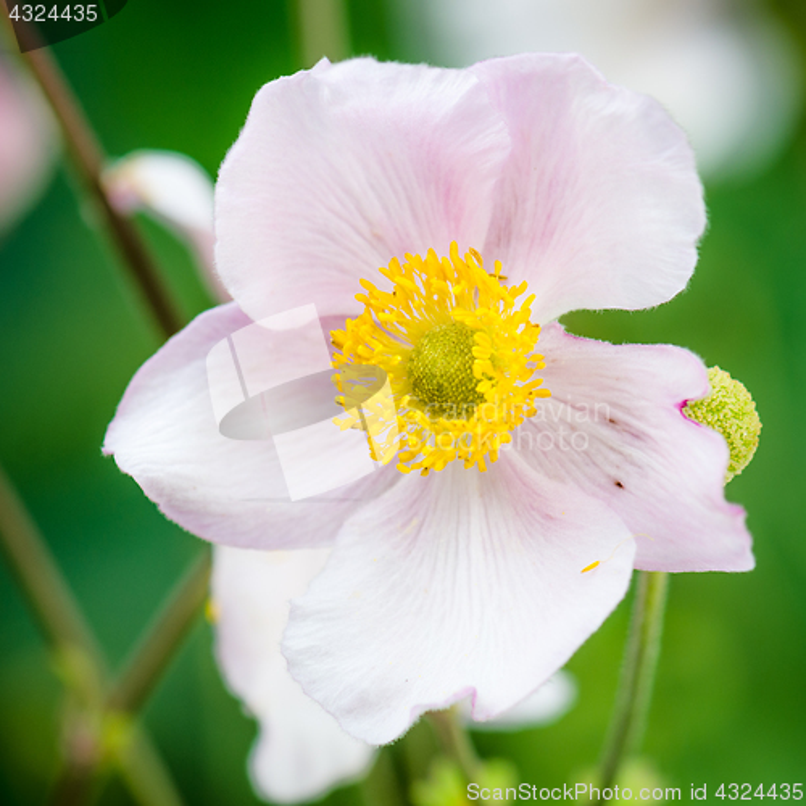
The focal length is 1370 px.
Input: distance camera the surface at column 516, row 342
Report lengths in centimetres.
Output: About 13.4 cm.
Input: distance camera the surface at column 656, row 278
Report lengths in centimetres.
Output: About 12.4 cm.
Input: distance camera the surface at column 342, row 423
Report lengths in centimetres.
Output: About 14.0 cm.
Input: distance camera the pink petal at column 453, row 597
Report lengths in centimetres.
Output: About 13.4 cm.
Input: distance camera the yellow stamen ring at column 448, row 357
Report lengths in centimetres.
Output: About 14.1 cm.
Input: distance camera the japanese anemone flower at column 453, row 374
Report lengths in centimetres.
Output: About 14.1 cm.
